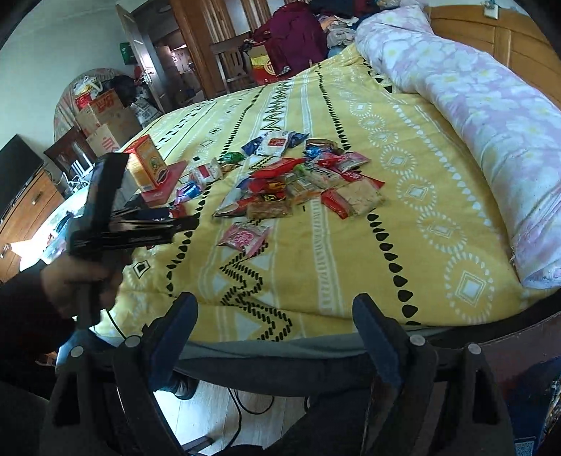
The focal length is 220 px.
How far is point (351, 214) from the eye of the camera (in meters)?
0.336

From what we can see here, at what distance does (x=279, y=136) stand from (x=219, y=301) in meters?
0.423

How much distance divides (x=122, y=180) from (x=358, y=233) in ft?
0.986

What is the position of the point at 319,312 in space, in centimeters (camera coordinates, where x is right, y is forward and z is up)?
(4.4, 23.5, -9.5)

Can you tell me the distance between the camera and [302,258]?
0.294 meters

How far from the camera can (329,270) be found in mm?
265

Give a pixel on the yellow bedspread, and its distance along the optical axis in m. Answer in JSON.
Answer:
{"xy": [350, 248], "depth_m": 0.282}

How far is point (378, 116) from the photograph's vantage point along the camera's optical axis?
1.693 ft

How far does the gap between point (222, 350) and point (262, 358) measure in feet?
0.171

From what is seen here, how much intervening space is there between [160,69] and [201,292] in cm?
329.6

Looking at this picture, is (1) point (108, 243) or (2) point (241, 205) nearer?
(1) point (108, 243)

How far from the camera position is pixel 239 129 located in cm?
69.5

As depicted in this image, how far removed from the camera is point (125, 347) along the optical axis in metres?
0.062

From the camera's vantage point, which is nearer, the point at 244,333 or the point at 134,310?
the point at 244,333

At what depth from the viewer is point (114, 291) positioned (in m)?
0.205

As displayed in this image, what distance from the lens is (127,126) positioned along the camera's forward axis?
1.527 metres

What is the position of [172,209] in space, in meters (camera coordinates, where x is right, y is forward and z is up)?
(-0.232, 0.437, 0.040)

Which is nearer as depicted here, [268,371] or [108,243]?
[108,243]
